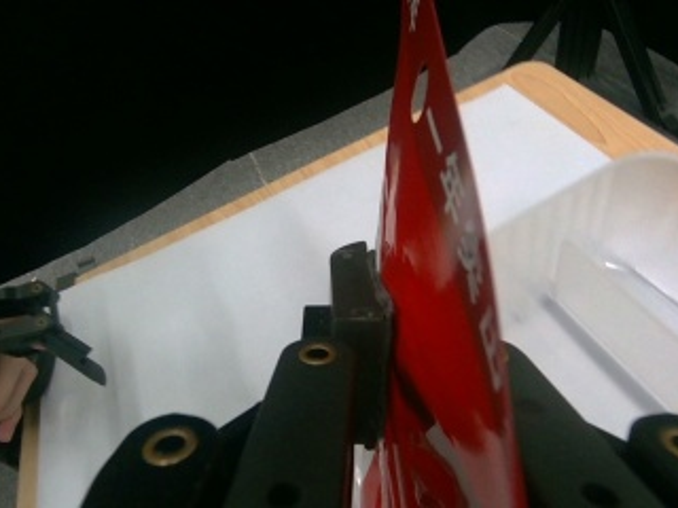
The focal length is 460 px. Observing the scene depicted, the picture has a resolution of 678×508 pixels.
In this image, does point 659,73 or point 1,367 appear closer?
point 1,367

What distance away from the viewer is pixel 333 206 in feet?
1.346

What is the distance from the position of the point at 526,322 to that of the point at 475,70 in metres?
1.211

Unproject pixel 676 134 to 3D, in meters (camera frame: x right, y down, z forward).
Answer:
(0.815, -0.289, 1.110)

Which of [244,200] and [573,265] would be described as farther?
[244,200]

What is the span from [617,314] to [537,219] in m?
0.069

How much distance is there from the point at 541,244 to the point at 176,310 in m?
0.284

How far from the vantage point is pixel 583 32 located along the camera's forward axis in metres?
1.150

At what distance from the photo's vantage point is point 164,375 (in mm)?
350

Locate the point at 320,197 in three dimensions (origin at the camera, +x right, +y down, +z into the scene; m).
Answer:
(-0.016, -0.051, 0.420)

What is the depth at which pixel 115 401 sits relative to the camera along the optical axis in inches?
13.72

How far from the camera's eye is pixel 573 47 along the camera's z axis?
1.192 meters

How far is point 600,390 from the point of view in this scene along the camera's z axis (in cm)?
26.8

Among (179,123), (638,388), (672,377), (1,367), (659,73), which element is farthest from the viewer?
(659,73)

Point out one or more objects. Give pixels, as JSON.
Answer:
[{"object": "clear tub", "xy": [668, 276]}]

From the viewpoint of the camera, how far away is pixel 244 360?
0.340m

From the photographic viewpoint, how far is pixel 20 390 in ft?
1.029

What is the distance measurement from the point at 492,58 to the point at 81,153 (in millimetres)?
1120
